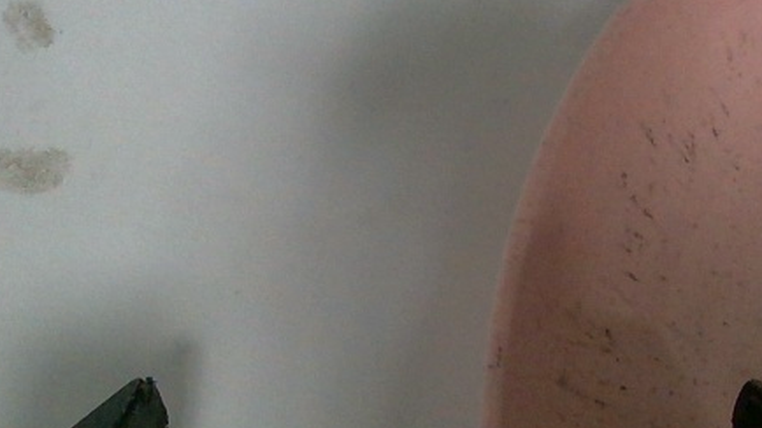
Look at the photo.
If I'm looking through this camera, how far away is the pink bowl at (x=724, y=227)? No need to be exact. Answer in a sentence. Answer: The pink bowl appears at a camera distance of 5 inches.
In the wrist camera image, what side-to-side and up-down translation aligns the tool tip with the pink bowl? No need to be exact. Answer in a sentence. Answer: The gripper is lined up with the pink bowl once it moves 2 inches right and 0 inches up.
